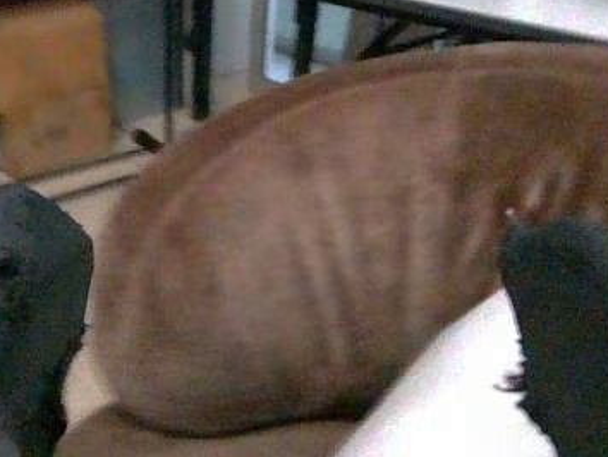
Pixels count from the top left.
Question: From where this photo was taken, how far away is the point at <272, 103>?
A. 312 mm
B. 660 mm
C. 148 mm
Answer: B

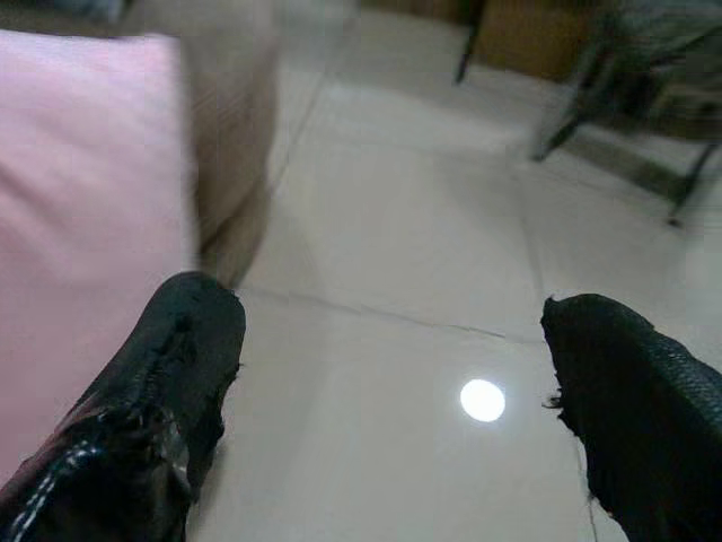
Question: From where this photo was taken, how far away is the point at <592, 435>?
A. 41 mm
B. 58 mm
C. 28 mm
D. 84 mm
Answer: D

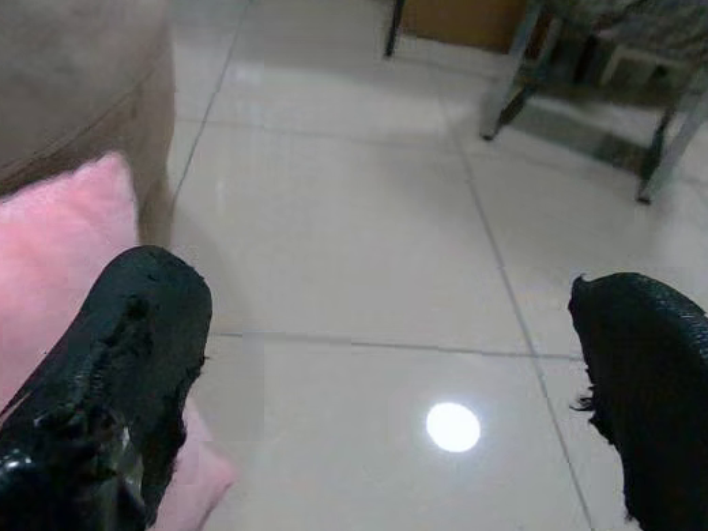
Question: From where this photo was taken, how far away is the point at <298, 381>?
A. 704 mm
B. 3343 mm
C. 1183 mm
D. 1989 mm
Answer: A

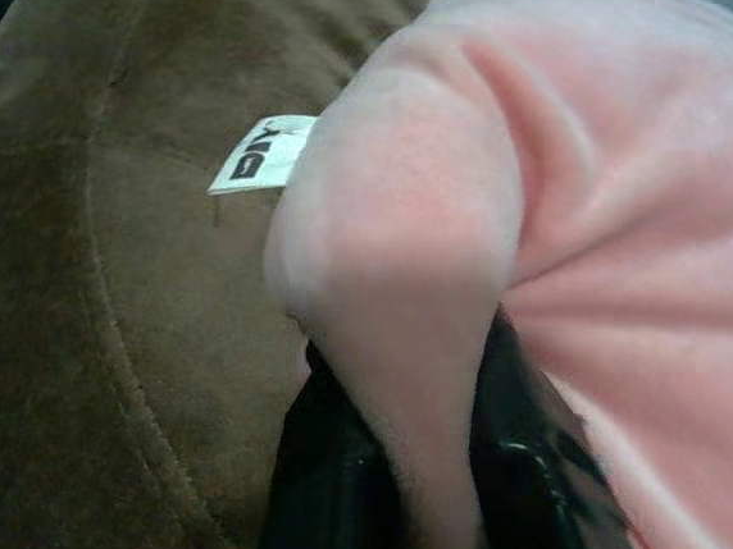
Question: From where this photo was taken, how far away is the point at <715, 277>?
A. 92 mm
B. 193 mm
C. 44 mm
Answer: A

